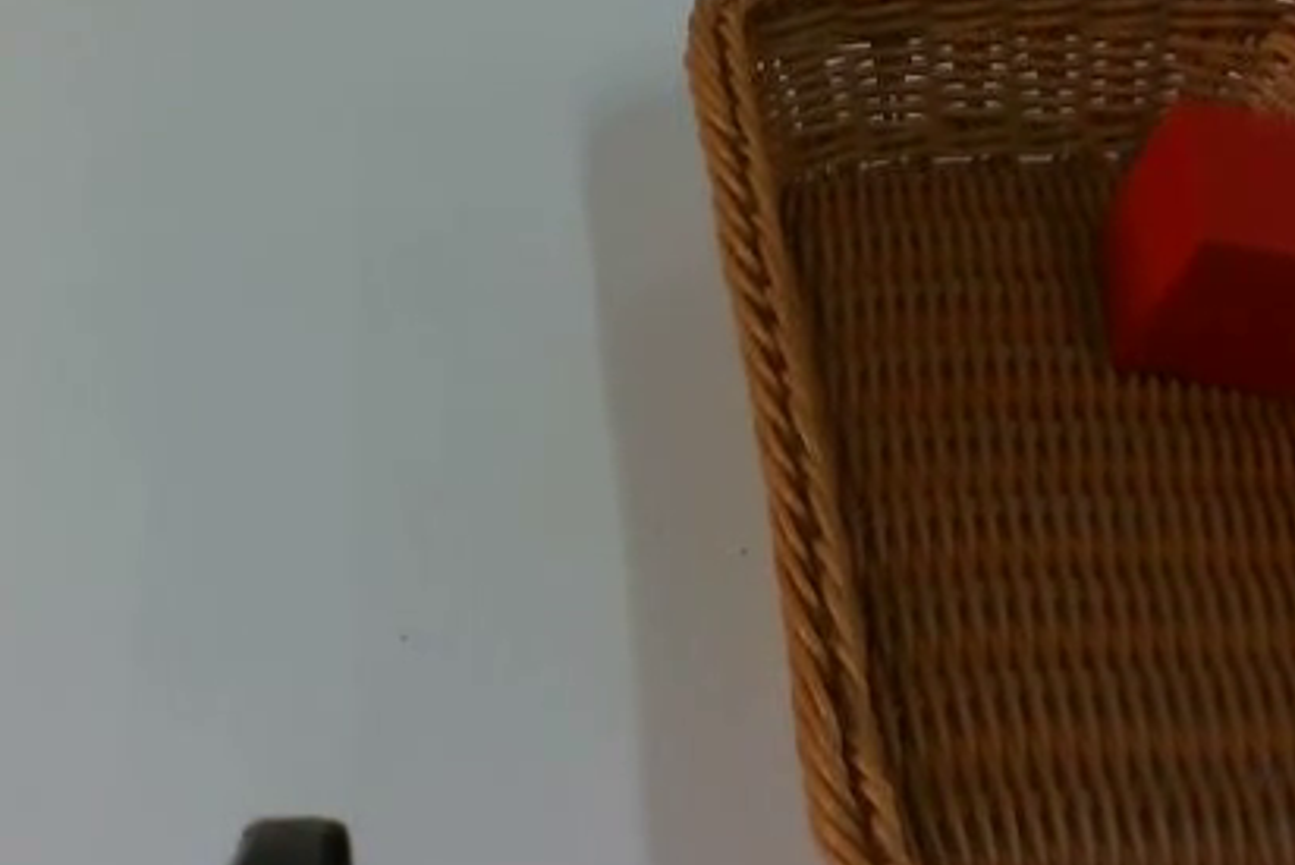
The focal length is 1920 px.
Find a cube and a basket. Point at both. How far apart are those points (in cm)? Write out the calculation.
Cube: at (1246, 246), depth ≈ 45.2 cm
Basket: at (781, 419), depth ≈ 42.1 cm
Gap across the image ≈ 12.0 cm
Depth gap = 45.2 - 42.1 = 3.1 cm
Distance = √(gap across the image² + depth gap²) = √(12.0² + 3.1²) = 12.4 cm
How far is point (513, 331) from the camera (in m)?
0.522
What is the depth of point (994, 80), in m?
0.534
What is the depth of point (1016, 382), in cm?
49.3
